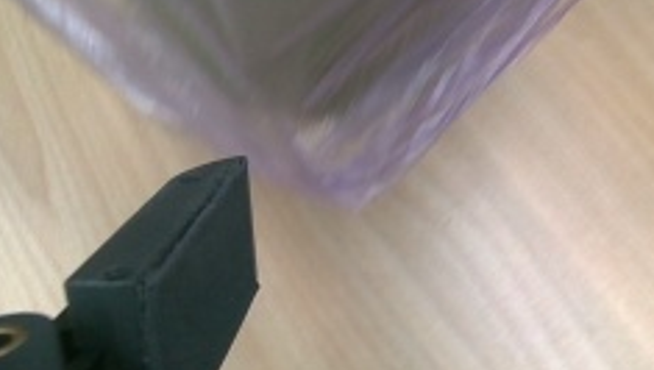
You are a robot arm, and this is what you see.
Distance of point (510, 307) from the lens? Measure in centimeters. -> ~22.2 centimeters
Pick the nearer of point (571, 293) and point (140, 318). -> Point (140, 318)
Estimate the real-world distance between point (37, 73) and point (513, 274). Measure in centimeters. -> ~19.3 centimeters
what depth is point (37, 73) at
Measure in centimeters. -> ~23.9 centimeters
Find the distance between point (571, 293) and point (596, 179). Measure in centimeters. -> ~5.3 centimeters
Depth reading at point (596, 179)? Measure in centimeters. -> ~24.5 centimeters
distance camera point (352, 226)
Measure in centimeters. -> ~22.9 centimeters
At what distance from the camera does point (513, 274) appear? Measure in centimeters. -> ~22.7 centimeters
